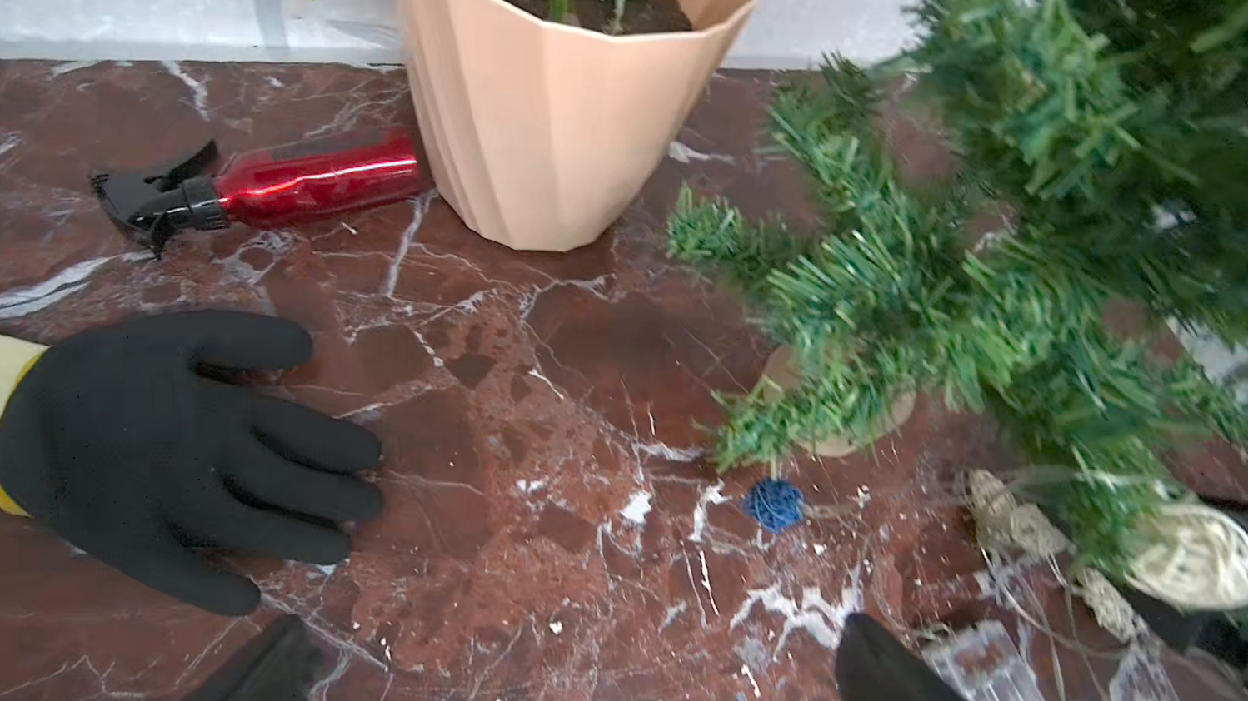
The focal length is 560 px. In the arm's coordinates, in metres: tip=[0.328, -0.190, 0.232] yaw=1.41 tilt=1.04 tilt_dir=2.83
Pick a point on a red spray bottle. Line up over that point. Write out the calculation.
Red spray bottle: at (279, 186)
Spot straight below the gripper: (467, 674)
Offset right in the picture ≈ -0.139 m
Offset up in the picture ≈ 0.241 m
Picture right, in the arm's axes = (cos(yaw), sin(yaw)) = (cos(1.41), sin(1.41)) = (0.160, 0.987)
Picture up, in the arm's axes = (-sin(yaw), cos(yaw)) = (-0.987, 0.160)
Move = offset right × picture right + offset up × picture up = -0.139 × (0.160, 0.987) + 0.241 × (-0.987, 0.160) = (-0.260, -0.099) m
New position = tip + move = (0.328, -0.190) + (-0.260, -0.099) = (0.068, -0.289) m
Length of the move = √((-0.260)² + (-0.099)²) = 0.278 m
Already lined up (within 0.02 m)? 0.278 ≥ 0.02, so no
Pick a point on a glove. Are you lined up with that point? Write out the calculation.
Glove: at (157, 460)
Spot straight below the gripper: (467, 674)
Offset right in the picture ≈ -0.156 m
Offset up in the picture ≈ 0.082 m
Picture right, in the arm's axes = (cos(yaw), sin(yaw)) = (cos(1.41), sin(1.41)) = (0.160, 0.987)
Picture up, in the arm's axes = (-sin(yaw), cos(yaw)) = (-0.987, 0.160)
Move = offset right × picture right + offset up × picture up = -0.156 × (0.160, 0.987) + 0.082 × (-0.987, 0.160) = (-0.106, -0.141) m
New position = tip + move = (0.328, -0.190) + (-0.106, -0.141) = (0.222, -0.331) m
Length of the move = √((-0.106)² + (-0.141)²) = 0.176 m
Lined up (within 0.02 m)? 0.176 ≥ 0.02, so no
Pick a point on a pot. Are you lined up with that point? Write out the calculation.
Pot: at (551, 110)
Spot straight below the gripper: (467, 674)
Offset right in the picture ≈ 0.009 m
Offset up in the picture ≈ 0.219 m
Picture right, in the arm's axes = (cos(yaw), sin(yaw)) = (cos(1.41), sin(1.41)) = (0.160, 0.987)
Picture up, in the arm's axes = (-sin(yaw), cos(yaw)) = (-0.987, 0.160)
Move = offset right × picture right + offset up × picture up = 0.009 × (0.160, 0.987) + 0.219 × (-0.987, 0.160) = (-0.215, 0.044) m
New position = tip + move = (0.328, -0.190) + (-0.215, 0.044) = (0.113, -0.146) m
Length of the move = √((-0.215)² + 0.044²) = 0.219 m
Lined up (within 0.02 m)? 0.219 ≥ 0.02, so no
